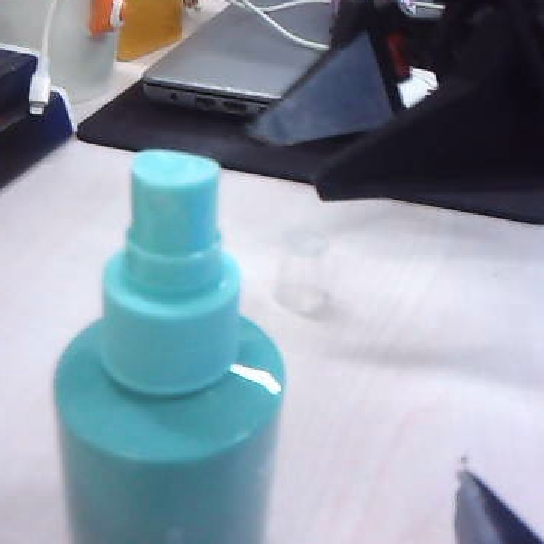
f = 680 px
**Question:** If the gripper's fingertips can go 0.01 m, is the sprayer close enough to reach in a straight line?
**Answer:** no

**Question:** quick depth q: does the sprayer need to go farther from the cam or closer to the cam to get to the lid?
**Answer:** farther

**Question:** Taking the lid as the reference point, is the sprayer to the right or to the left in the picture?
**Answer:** left

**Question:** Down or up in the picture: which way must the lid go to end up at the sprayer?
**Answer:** down

